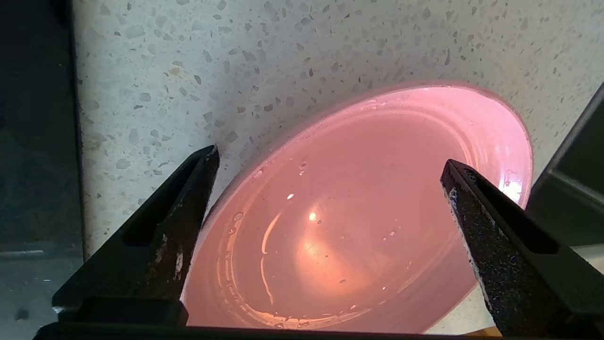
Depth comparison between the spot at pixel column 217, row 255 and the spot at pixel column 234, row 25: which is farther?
The spot at pixel column 217, row 255
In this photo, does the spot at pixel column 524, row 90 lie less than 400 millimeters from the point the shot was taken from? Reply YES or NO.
YES
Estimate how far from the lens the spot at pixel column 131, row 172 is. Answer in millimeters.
121 millimeters
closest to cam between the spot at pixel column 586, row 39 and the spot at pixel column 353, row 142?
The spot at pixel column 353, row 142
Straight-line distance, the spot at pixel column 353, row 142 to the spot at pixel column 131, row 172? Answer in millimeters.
96 millimeters
